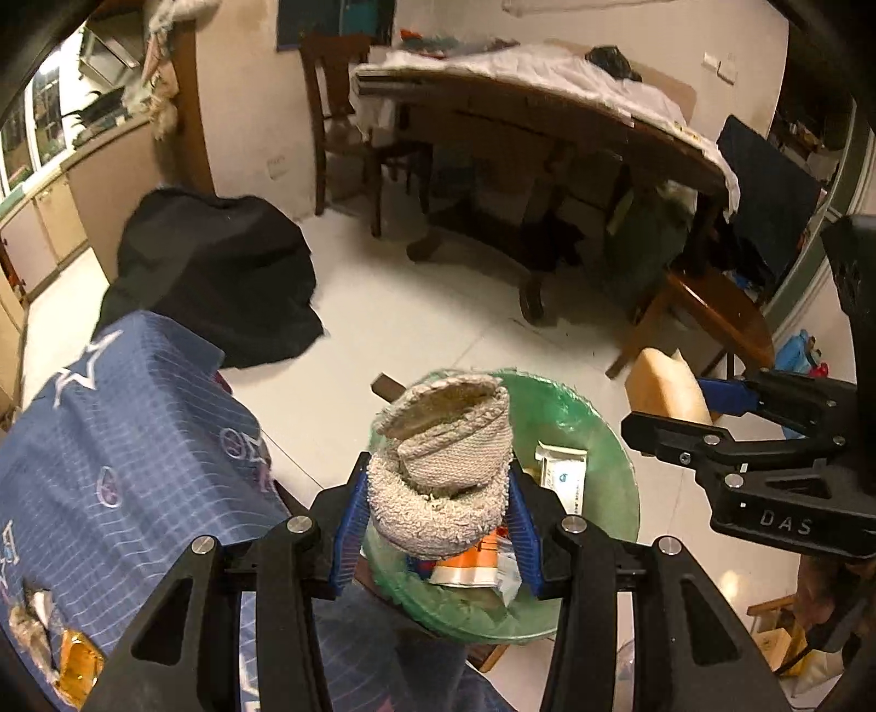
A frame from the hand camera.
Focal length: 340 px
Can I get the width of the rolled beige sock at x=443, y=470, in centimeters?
Probably around 4.5 centimeters.
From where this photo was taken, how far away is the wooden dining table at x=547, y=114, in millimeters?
Estimated at 414 millimeters.
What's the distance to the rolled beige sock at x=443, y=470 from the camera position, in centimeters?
Looks like 9.2 centimeters.
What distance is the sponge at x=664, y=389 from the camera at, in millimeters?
Its depth is about 127 millimeters.
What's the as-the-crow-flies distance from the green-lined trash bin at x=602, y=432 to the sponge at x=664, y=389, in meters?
That's roughly 0.176 meters.
